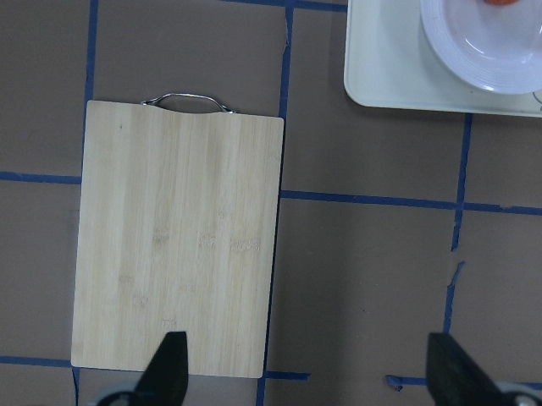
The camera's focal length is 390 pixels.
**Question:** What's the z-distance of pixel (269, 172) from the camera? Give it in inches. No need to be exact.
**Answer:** 19 inches.

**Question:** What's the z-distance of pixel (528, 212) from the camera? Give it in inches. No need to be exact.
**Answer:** 20 inches.

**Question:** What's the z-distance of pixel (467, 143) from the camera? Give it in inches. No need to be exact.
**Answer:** 20 inches.

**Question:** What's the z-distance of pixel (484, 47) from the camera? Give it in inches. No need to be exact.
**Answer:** 20 inches.

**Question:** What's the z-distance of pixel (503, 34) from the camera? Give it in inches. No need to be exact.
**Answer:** 20 inches.

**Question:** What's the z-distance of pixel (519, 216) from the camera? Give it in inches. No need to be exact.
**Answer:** 20 inches.

